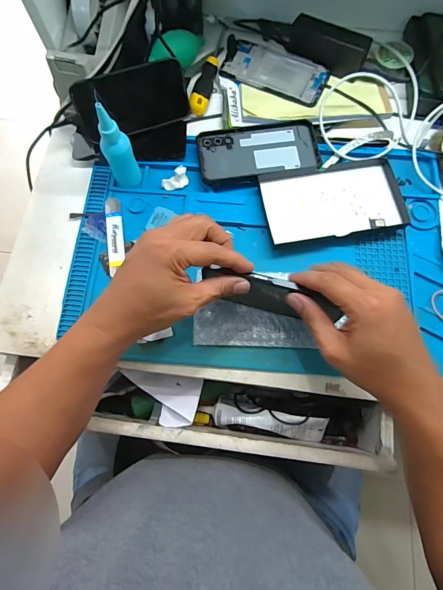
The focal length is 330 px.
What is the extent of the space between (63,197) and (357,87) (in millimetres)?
459

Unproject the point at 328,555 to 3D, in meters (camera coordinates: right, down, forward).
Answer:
(0.090, 0.220, 0.282)

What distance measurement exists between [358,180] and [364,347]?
0.894 ft

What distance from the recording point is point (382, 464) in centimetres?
38.7

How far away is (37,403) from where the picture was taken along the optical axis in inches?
11.59

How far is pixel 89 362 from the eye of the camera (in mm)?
298

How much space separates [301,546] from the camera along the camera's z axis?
0.29 metres

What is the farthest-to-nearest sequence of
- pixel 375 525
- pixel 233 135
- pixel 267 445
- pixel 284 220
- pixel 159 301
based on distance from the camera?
pixel 375 525 > pixel 233 135 > pixel 284 220 > pixel 267 445 > pixel 159 301

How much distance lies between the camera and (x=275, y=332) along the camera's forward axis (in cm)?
39.8

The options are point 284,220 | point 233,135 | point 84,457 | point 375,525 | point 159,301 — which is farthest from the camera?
point 375,525

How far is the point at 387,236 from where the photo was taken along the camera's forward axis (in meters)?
0.44

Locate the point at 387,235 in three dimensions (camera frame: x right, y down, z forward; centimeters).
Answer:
(22.0, -7.9, 44.2)

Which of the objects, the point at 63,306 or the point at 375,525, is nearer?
the point at 63,306

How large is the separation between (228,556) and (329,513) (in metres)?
0.30

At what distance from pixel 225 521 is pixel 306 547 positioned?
7.2cm

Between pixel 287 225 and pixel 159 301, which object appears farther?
pixel 287 225

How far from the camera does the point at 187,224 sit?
0.31 meters

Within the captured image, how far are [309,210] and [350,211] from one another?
0.183ft

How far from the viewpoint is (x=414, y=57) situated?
50.2cm

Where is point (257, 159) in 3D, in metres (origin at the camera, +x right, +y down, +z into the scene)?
(0.050, -0.187, 0.459)

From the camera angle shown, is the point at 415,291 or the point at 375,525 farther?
the point at 375,525

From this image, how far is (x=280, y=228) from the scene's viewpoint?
16.50 inches

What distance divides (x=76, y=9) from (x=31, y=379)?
1.511 feet
